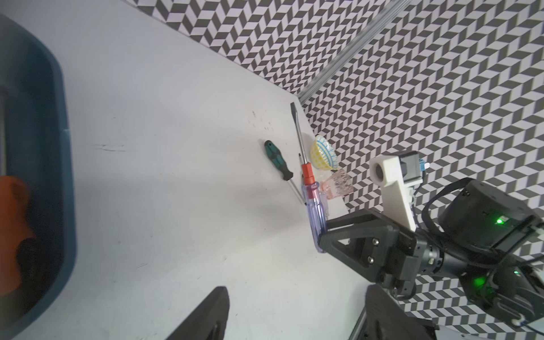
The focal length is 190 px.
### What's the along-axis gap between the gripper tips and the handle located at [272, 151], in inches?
About 14.6 in.

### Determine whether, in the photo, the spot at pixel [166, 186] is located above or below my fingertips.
Above.

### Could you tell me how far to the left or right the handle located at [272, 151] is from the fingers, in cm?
Left 2.9 cm.

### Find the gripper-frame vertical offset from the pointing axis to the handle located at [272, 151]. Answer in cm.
Down 6.1 cm.

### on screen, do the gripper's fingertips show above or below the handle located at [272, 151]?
Below.

